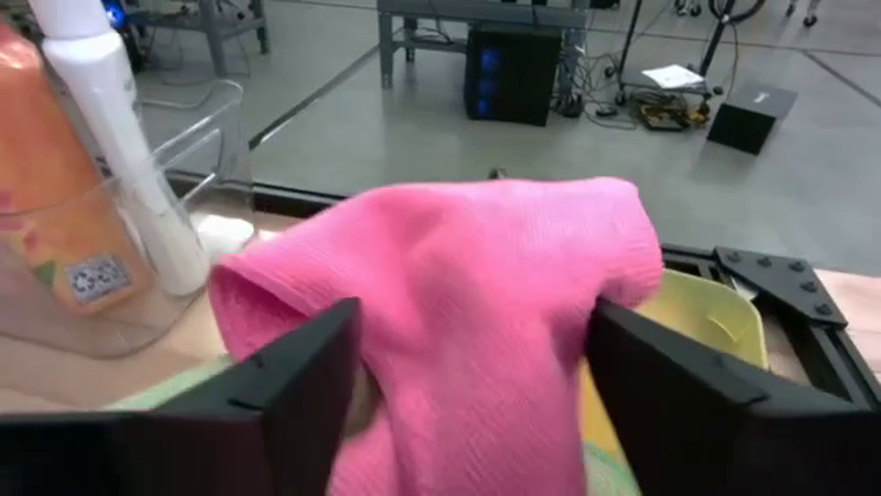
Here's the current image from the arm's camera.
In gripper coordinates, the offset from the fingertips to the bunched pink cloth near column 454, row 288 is 0.3in left, 0.4in up and 0.1in back.
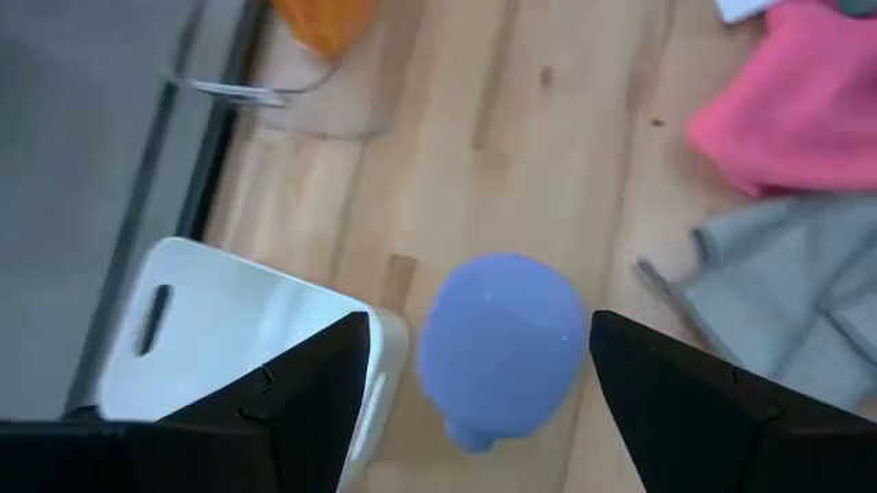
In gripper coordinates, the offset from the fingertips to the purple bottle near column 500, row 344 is 0.3in right, 0.7in down and 0.8in forward.
